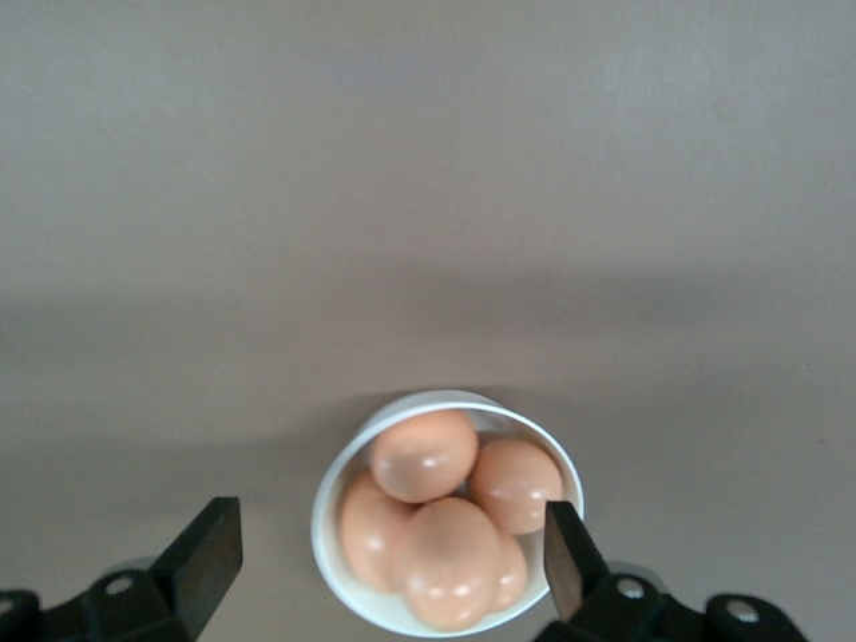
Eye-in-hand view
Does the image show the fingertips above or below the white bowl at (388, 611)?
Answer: Above.
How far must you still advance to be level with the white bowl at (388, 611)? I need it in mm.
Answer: 66
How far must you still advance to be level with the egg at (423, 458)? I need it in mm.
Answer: 47
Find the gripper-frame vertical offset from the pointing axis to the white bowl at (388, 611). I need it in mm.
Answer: 83 down
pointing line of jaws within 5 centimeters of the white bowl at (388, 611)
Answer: No.
